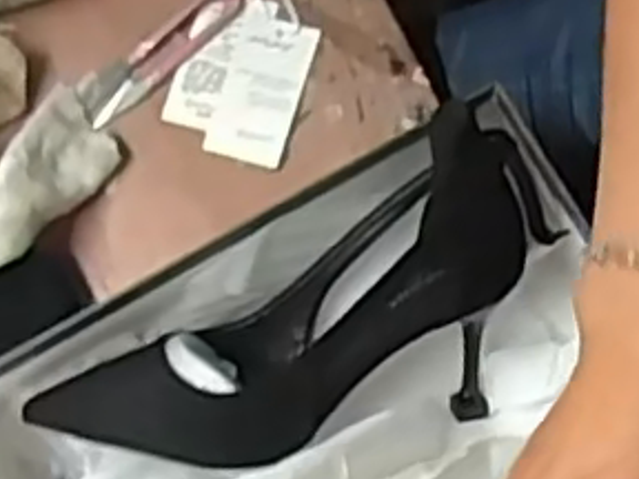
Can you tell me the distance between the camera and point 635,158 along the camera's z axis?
0.42 meters

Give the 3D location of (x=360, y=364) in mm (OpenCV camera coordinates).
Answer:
(19, 58, 581)

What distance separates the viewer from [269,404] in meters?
0.58

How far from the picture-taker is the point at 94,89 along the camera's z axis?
0.69m

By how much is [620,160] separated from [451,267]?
15.7cm

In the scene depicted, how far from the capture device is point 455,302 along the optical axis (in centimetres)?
57.4

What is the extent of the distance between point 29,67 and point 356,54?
17.7 centimetres

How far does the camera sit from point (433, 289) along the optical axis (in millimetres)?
578

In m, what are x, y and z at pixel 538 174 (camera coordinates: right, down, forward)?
(0.100, -0.030, 0.571)

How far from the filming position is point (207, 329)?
2.047 feet

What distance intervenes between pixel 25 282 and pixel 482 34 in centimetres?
28.2

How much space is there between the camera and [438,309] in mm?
575

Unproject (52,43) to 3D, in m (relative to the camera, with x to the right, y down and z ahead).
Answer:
(-0.145, -0.106, 0.704)

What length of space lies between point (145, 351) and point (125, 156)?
0.12 meters

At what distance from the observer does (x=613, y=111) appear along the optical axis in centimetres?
43.2

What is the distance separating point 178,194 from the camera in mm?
670
